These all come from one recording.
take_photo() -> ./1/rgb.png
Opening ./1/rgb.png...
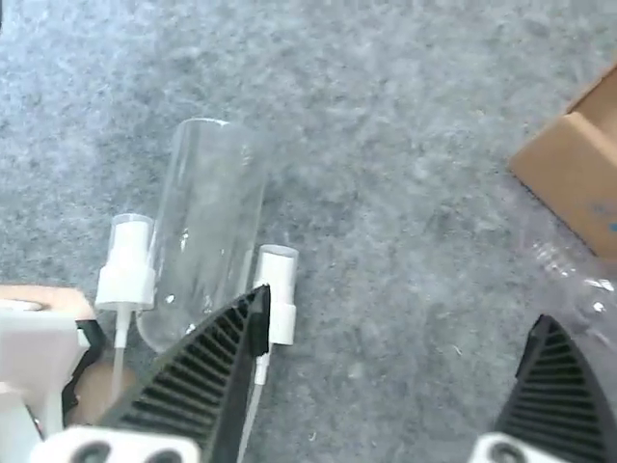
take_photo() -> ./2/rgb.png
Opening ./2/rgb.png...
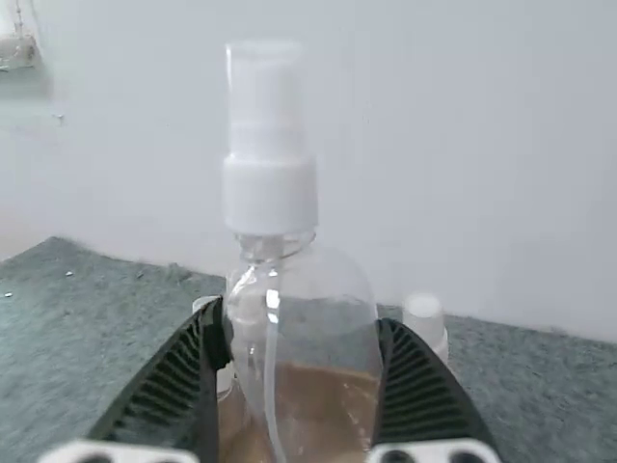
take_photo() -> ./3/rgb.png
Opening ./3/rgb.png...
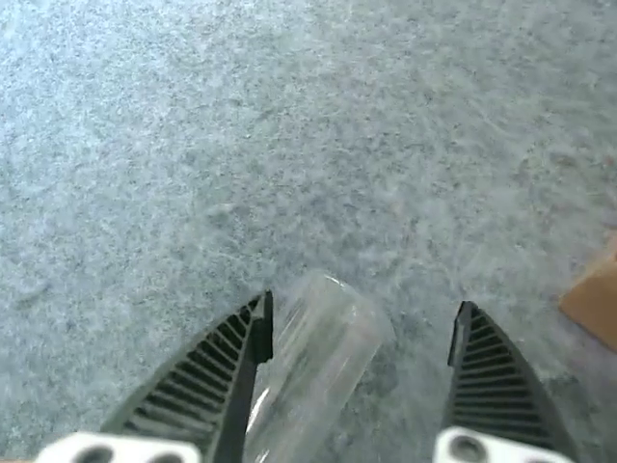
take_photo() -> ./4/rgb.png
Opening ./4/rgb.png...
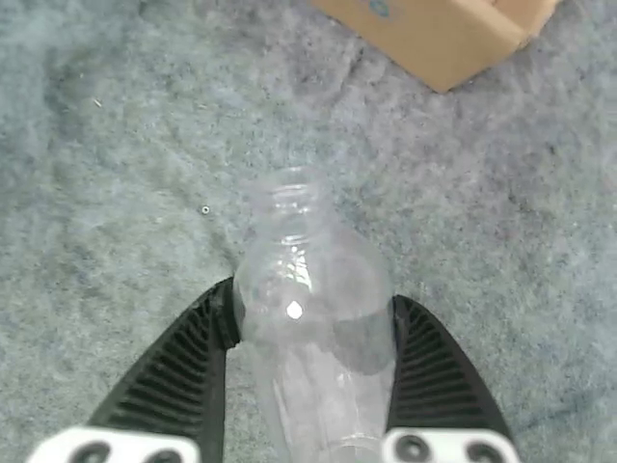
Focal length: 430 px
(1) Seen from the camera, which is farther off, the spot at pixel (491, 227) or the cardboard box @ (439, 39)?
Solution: spot at pixel (491, 227)
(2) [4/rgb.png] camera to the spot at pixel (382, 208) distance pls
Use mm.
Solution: 177
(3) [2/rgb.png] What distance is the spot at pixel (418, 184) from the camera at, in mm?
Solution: 376
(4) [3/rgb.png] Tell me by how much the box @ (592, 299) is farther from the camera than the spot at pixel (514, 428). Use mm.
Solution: 82
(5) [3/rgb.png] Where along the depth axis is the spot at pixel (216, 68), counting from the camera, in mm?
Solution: 288
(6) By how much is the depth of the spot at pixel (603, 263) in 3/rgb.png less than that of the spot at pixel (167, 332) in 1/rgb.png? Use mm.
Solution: 47
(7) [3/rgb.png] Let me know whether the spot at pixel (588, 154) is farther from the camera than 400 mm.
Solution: no
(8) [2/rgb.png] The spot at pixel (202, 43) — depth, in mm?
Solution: 401
